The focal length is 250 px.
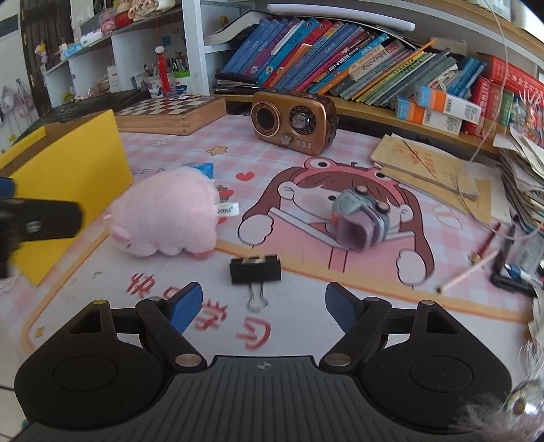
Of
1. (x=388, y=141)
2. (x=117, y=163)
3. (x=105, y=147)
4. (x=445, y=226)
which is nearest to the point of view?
(x=445, y=226)

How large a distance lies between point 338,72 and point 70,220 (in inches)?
22.17

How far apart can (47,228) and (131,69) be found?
92.7cm

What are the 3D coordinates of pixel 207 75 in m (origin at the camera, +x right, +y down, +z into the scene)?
(-0.136, -0.372, 0.539)

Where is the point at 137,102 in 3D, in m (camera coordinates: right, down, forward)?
(-0.349, -0.343, 0.585)

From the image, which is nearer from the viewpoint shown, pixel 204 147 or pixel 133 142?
pixel 204 147

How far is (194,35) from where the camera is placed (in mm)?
447

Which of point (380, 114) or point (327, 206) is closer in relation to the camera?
point (327, 206)

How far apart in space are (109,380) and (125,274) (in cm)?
20.0

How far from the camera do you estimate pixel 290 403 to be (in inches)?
1.68

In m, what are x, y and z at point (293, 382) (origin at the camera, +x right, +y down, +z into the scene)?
(0.007, 0.035, 0.049)

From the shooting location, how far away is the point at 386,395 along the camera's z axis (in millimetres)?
41

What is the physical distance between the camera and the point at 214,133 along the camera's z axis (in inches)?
18.18

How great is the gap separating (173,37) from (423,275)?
107.2 centimetres

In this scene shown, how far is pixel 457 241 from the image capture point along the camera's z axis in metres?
0.228

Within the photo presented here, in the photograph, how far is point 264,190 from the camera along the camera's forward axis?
0.309 meters

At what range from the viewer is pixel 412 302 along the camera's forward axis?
0.600ft

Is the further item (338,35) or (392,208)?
(338,35)

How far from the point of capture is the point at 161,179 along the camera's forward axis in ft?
0.662

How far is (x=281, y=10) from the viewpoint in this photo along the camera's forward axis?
390 millimetres

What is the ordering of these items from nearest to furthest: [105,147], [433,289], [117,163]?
1. [433,289]
2. [105,147]
3. [117,163]

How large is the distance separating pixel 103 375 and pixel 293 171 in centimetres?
32.6

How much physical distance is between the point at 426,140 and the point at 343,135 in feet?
0.605
